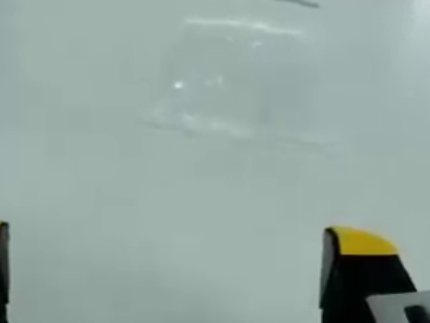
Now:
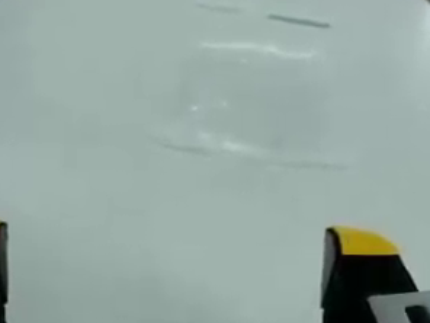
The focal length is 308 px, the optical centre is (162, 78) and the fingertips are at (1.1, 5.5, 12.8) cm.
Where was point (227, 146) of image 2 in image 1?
[215, 127]
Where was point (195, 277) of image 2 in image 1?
[187, 265]
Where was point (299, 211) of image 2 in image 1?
[289, 196]
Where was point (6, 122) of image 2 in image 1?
out of view
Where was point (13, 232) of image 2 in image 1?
[12, 231]
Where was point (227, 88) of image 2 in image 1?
[215, 68]
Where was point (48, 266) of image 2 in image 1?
[45, 260]
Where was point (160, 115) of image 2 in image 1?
[146, 96]
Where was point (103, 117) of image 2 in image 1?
[89, 99]
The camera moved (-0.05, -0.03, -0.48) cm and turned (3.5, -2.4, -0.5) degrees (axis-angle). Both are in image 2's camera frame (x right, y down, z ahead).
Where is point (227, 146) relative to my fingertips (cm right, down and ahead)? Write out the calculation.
In image 1: (215, 127)
Lens distortion: small
With the camera's turn undone = (215, 127) rotated by (-3.5, 2.4, 0.5) degrees = (229, 148)
Parallax in x = 229 − 227 = 2 px, too small to triangulate
Estimated depth ≈ 26.1 cm
Right of the camera ≈ 5.7 cm
Down from the camera ≈ 6.0 cm
Offset = (right, down, depth) − fingertips = (5.7, 6.0, 26.1) − (1.1, 5.5, 12.8) = (4.6, 0.5, 13.3) cm
Would the fingertips close on that exact spot? no
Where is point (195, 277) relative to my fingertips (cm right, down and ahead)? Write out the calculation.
In image 1: (187, 265)
Lens distortion: too large to triangulate
Estimated depth ≈ 16.1 cm
Right of the camera ≈ 2.0 cm
Down from the camera ≈ 12.2 cm
Offset = (right, down, depth) − fingertips = (2.0, 12.2, 16.1) − (1.1, 5.5, 12.8) = (0.9, 6.7, 3.3) cm
Would the fingertips close on that exact spot? no
